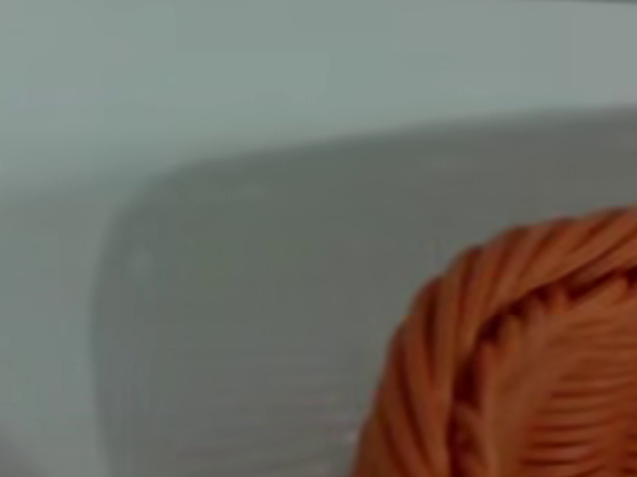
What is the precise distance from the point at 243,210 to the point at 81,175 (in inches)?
1.47

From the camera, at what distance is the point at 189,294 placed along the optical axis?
300mm

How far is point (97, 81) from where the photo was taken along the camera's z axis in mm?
303

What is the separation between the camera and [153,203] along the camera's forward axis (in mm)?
302

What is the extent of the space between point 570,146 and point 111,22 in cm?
11.6

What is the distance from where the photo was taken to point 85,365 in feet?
0.935

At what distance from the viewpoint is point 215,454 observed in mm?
290

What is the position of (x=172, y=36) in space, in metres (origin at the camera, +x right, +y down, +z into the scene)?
(-0.032, -0.045, 0.312)

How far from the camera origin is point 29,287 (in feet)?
0.932

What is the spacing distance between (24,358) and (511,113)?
135mm

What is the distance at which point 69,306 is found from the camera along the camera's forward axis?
0.942 ft

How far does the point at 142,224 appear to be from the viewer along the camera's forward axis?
11.80 inches

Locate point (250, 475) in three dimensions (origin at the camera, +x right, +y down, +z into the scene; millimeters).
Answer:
(-14, 48, 291)

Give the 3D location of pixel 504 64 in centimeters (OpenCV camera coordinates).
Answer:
(4.4, -4.2, 35.0)

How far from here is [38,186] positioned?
0.955ft

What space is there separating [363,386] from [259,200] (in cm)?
4.6

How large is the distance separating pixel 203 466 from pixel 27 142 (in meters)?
0.076

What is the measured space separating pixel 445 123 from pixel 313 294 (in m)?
0.057
